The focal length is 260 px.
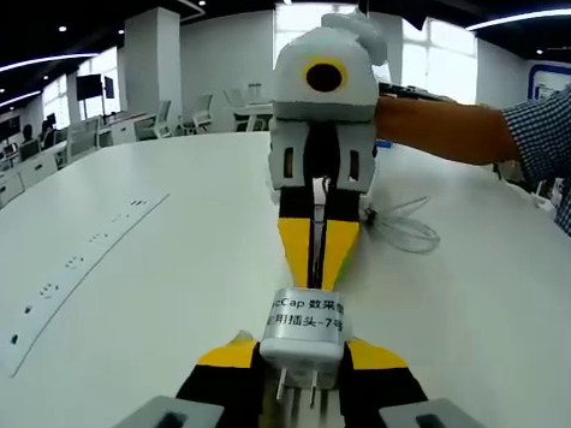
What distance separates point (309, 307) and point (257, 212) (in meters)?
0.183

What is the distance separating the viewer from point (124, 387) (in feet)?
0.321

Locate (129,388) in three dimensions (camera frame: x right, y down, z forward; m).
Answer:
(-0.090, 0.098, 0.098)

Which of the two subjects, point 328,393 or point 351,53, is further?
point 351,53

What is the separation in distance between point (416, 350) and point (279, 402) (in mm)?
85

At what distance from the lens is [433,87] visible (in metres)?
3.966

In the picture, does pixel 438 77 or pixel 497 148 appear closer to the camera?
pixel 497 148

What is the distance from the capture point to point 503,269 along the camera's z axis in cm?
16.9

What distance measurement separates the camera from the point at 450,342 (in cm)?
12.1

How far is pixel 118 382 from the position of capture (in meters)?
0.100

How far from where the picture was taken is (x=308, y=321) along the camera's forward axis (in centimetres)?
9.9

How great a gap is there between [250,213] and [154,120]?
3.532 metres

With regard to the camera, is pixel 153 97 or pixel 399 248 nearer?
pixel 399 248

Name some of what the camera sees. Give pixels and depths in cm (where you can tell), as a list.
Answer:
- round white table (517, 310)
- thin white Type-C cable (403, 224)
- long flat white power strip (78, 262): 19.6 cm
- small white block-shaped charger adapter (303, 332): 9.5 cm

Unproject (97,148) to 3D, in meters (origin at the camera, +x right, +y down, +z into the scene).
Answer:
(-1.922, -0.683, 2.015)

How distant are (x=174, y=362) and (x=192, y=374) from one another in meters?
0.062

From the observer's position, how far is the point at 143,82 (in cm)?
318.8

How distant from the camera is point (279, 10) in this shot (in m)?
3.629
